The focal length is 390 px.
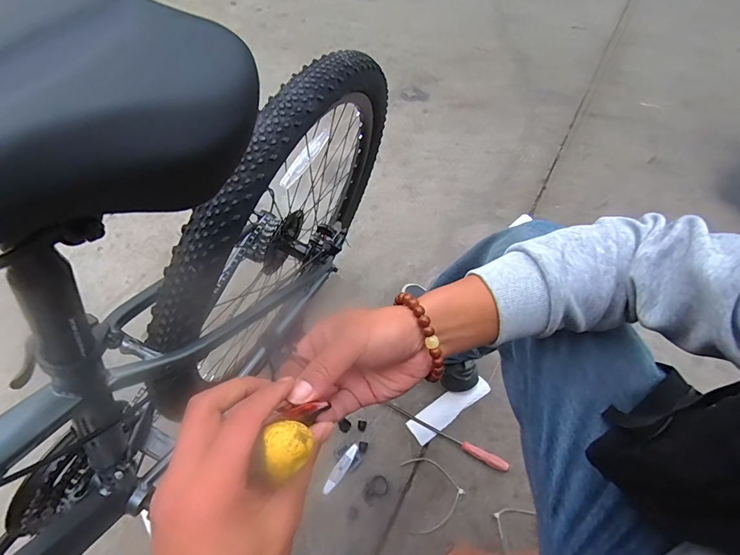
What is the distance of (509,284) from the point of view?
1.156 ft

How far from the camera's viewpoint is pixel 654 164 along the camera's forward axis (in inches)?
53.75

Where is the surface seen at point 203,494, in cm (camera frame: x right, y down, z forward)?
(-9.2, 12.0, 21.8)

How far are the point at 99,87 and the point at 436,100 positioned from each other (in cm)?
156.9

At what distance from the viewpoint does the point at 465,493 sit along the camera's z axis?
810 millimetres

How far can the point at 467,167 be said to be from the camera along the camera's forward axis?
4.341 feet

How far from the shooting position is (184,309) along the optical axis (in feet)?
1.313

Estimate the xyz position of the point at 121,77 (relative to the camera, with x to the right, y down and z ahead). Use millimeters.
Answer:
(-123, -99, 195)

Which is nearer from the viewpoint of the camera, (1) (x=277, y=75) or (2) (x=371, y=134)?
(2) (x=371, y=134)

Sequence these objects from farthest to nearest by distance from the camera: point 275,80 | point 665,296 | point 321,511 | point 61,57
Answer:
1. point 275,80
2. point 321,511
3. point 665,296
4. point 61,57

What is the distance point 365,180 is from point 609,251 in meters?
0.639

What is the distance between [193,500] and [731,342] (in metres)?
0.366

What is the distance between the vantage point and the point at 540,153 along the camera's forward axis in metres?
1.398

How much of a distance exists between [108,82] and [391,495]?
2.720ft

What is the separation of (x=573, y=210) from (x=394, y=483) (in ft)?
3.242

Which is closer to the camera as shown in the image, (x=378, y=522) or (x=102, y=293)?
(x=378, y=522)

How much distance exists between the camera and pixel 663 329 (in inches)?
13.08

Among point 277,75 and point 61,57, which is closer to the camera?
point 61,57

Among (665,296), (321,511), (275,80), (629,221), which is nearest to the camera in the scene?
(665,296)

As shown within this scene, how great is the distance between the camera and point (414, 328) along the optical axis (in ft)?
1.043

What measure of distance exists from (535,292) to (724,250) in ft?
0.456

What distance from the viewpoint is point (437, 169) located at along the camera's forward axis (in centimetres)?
132.6

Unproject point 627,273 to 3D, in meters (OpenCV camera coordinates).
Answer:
(0.233, -0.003, 0.356)
